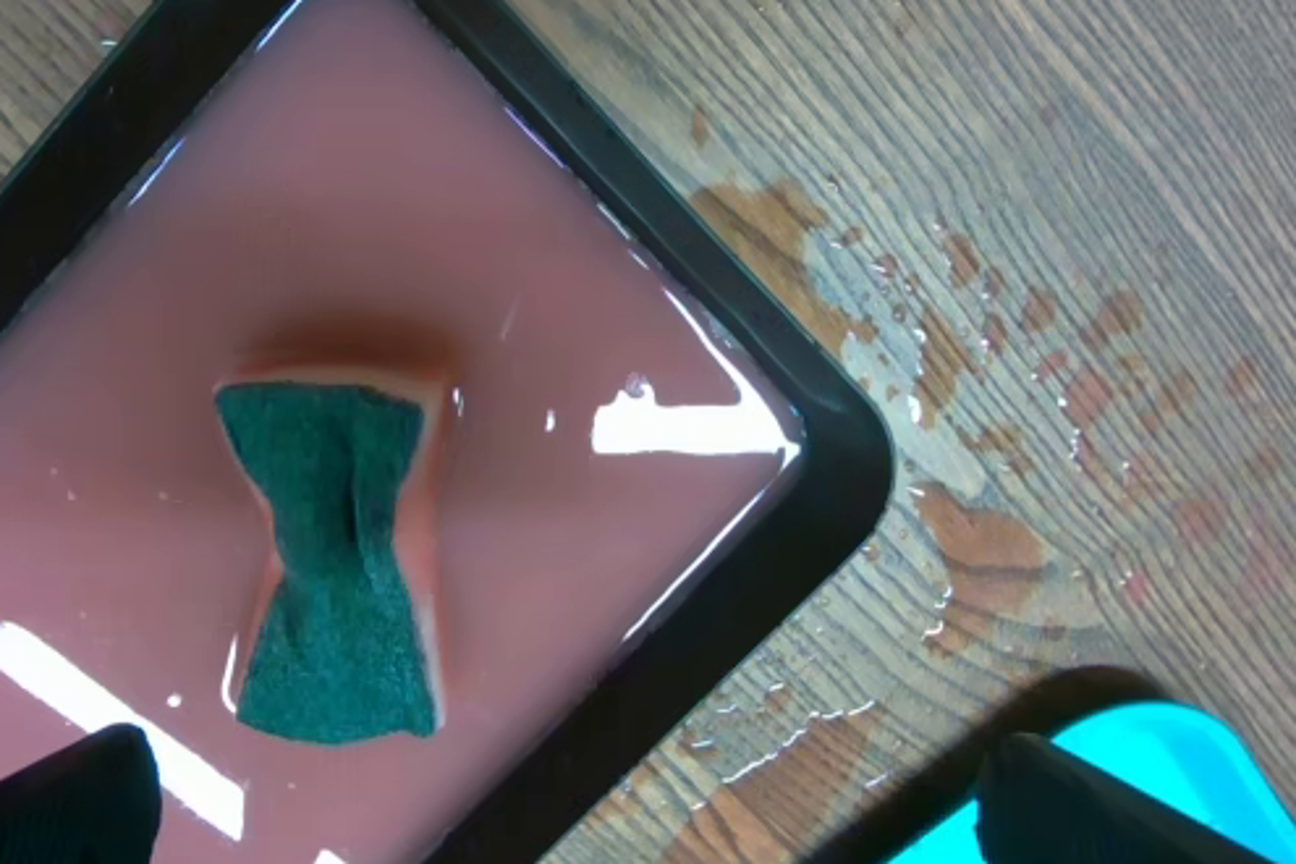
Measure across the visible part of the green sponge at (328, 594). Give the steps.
Actual size ≈ 8.8 cm
Edge pixels: (319, 385), (335, 741)
Apparent size = √((335 - 319)² + (741 - 385)²) = 356 px
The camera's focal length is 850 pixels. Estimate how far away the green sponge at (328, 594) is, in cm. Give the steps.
Distance from the camera = focal length × actual size / apparent size = 850 × 8.8 / 356 = 21.0 cm
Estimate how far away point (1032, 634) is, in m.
0.264
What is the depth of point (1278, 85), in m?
0.232
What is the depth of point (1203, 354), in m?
0.249
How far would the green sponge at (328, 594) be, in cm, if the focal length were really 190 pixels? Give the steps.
Distance from the camera = focal length × actual size / apparent size = 190 × 8.8 / 356 = 4.7 cm
